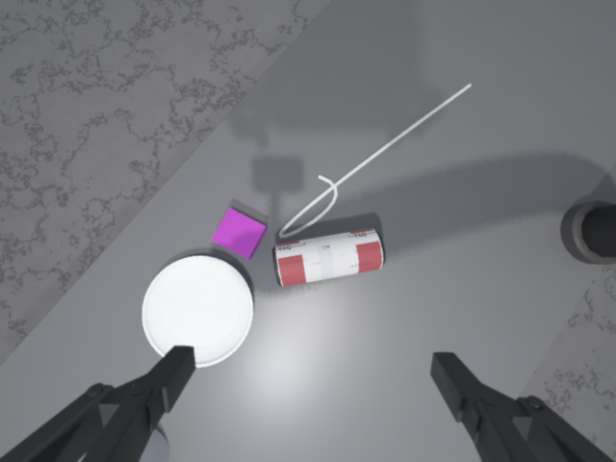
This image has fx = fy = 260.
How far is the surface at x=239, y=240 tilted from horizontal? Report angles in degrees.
0
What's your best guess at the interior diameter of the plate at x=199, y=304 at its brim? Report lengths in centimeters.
13.0
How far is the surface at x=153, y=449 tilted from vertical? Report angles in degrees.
4
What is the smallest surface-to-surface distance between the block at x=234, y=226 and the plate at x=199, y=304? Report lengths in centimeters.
1.7
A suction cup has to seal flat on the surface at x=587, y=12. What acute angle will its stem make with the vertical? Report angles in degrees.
0
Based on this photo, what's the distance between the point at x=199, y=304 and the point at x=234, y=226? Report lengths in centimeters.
11.2
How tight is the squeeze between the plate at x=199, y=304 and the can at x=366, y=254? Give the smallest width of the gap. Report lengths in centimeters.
3.8
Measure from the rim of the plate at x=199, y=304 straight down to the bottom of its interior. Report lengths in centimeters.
1.4
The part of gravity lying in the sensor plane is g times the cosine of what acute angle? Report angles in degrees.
84
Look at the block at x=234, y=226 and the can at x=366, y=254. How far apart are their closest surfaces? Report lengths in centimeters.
2.1
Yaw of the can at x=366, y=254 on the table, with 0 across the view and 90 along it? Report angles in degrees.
10
